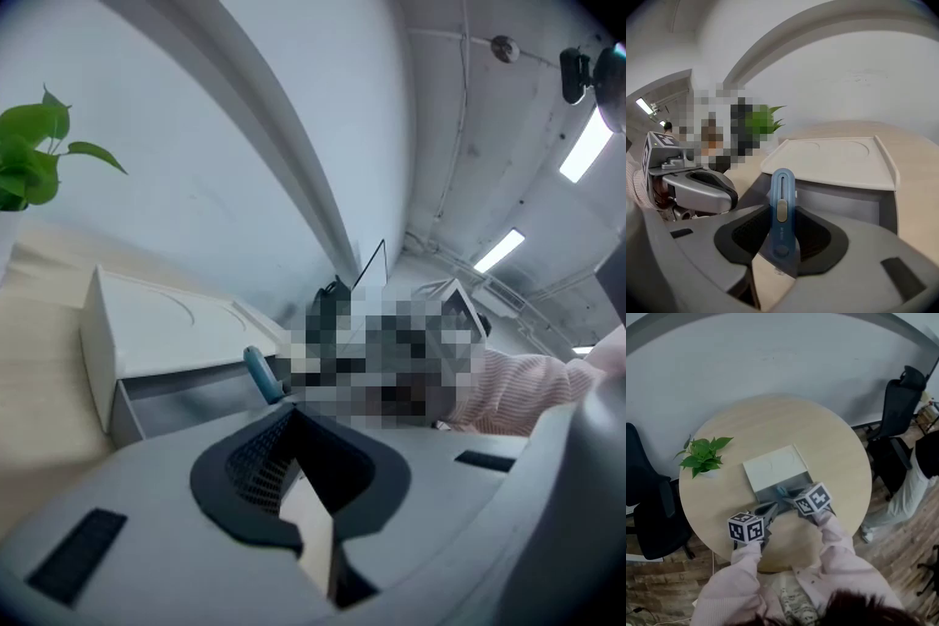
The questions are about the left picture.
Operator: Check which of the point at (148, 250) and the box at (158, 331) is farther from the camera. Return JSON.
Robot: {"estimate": "point at (148, 250)"}
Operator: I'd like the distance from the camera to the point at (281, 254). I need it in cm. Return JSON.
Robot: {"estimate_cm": 114.3}
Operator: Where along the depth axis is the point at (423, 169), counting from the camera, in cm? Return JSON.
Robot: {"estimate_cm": 187.2}
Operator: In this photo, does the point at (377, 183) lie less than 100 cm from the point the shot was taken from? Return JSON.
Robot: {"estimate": false}
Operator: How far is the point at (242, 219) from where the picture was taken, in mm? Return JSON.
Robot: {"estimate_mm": 775}
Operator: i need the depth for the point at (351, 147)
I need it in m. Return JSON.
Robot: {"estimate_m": 0.832}
